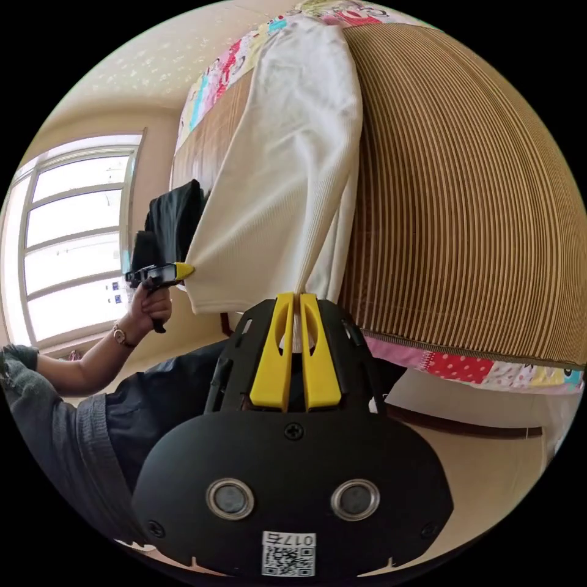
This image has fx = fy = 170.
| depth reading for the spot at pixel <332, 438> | 42 mm |
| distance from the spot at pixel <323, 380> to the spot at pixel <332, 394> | 7 mm |
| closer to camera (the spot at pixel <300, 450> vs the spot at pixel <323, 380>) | the spot at pixel <300, 450> |
